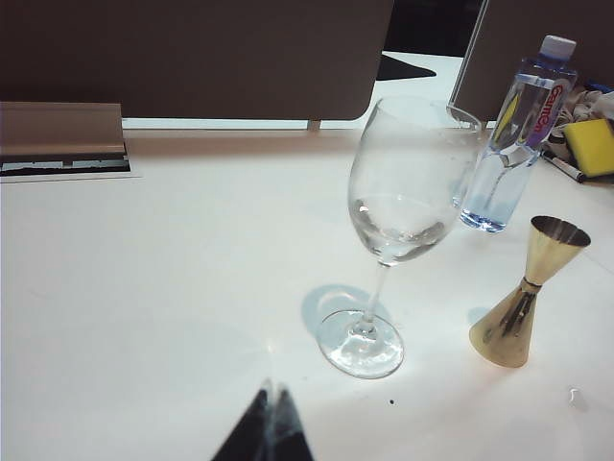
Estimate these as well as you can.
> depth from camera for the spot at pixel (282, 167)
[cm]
63.5 centimetres.
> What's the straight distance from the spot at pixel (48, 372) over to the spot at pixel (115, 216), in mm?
202 millimetres.
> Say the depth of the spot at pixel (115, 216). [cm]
46.8 centimetres.
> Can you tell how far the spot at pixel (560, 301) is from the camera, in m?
0.468 metres.
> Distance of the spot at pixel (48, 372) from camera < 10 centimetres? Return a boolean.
False
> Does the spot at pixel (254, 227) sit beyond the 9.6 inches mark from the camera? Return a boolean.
True
